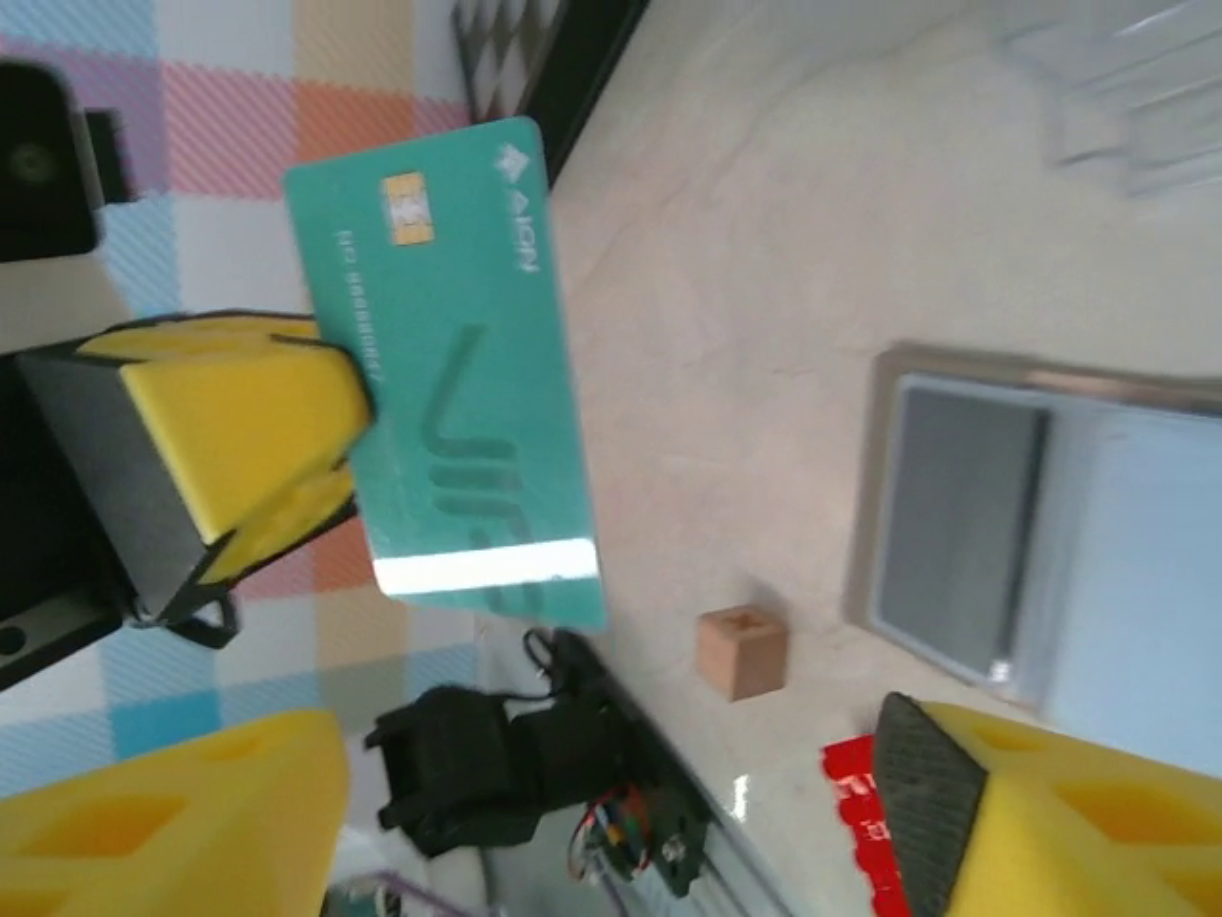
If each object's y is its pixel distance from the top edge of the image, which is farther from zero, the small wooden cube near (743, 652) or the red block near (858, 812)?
The red block

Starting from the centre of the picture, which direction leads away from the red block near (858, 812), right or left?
Left

